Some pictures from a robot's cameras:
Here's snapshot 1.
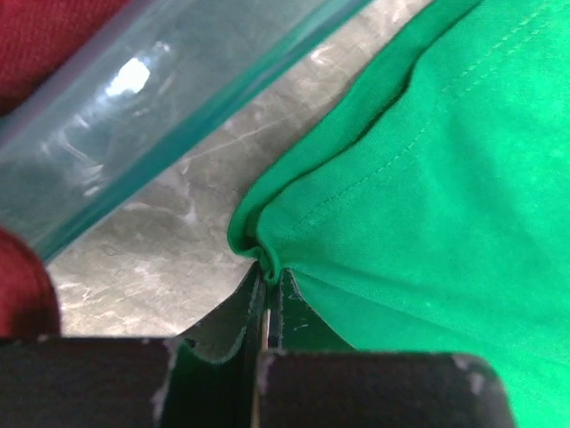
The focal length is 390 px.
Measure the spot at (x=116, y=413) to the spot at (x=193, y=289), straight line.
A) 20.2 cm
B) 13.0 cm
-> B
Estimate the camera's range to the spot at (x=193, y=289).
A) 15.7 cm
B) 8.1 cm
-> A
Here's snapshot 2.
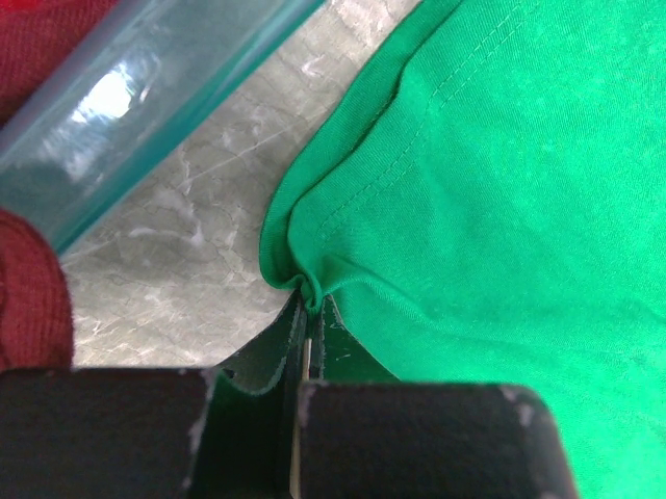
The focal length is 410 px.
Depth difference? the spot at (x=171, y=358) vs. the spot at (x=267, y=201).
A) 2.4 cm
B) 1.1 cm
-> A
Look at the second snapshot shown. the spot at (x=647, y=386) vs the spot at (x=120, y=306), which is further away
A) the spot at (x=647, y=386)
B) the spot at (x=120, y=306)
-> A
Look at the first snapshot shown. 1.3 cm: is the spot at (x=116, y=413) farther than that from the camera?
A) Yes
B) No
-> A
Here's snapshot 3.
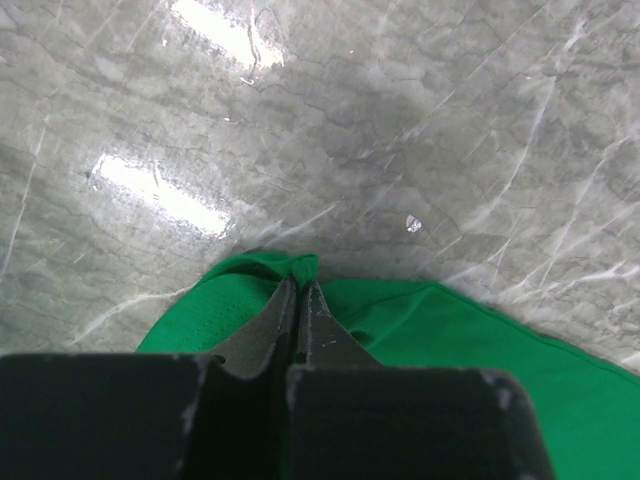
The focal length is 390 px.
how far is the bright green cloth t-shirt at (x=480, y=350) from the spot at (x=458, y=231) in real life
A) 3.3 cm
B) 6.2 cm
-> B
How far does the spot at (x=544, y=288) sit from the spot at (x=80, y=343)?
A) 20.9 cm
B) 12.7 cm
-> A
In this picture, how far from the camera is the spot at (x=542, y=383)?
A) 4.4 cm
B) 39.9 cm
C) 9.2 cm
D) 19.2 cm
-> D
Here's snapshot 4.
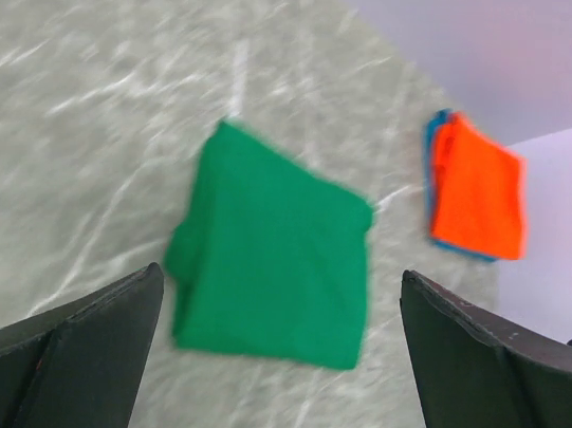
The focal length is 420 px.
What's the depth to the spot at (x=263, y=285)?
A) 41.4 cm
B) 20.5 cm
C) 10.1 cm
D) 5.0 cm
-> A
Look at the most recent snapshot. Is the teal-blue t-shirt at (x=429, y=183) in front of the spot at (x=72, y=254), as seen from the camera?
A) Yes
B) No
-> B
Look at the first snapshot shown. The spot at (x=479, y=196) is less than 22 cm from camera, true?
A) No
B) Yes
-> B
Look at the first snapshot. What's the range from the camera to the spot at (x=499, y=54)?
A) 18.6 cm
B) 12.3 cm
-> B
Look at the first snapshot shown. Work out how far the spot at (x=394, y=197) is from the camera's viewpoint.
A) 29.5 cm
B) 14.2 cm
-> B
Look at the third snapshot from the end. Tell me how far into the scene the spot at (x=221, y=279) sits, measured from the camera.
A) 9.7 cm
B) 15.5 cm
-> B
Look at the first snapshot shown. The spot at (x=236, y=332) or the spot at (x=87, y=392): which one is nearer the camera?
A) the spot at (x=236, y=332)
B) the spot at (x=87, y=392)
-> B
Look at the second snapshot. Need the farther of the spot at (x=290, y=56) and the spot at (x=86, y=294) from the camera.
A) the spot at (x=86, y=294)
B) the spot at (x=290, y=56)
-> A
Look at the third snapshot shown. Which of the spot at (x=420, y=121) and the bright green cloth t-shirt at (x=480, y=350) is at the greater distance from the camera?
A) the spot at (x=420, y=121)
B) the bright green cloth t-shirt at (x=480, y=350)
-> B
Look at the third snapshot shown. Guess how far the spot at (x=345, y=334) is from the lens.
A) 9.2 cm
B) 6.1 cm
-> A
